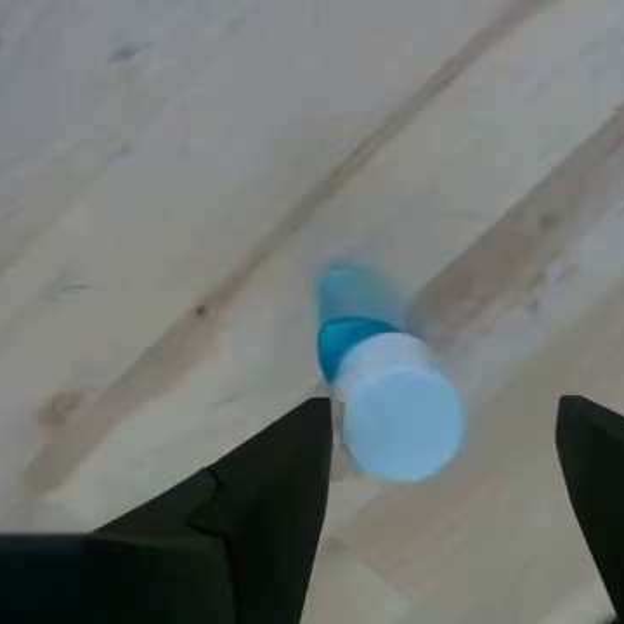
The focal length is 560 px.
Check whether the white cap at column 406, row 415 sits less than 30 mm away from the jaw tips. yes
